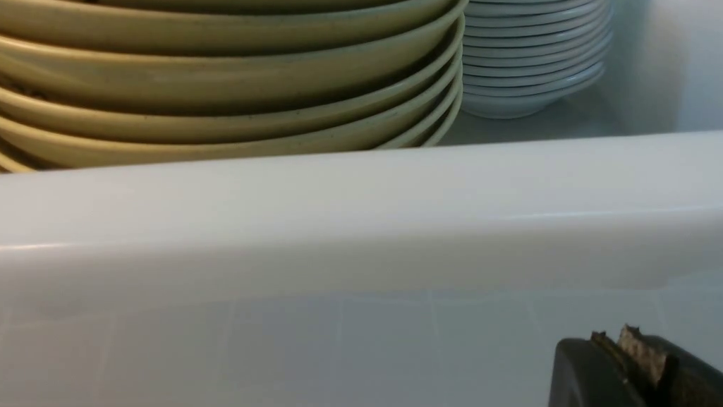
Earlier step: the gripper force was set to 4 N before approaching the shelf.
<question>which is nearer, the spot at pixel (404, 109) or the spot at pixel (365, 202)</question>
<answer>The spot at pixel (365, 202).</answer>
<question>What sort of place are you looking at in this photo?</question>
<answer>It looks like a white shelf holding stacked dishes, with a pale tiled surface below its edge.</answer>
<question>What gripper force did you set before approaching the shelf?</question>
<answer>4 N</answer>
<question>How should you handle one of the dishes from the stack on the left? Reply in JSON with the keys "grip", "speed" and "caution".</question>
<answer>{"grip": "hold the rim of the top dish gently but firmly", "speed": "slow", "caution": "lift it straight up so the rest of the stack doesn't shift or topple"}</answer>
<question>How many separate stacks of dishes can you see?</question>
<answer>You can see two stacks of dishes.</answer>
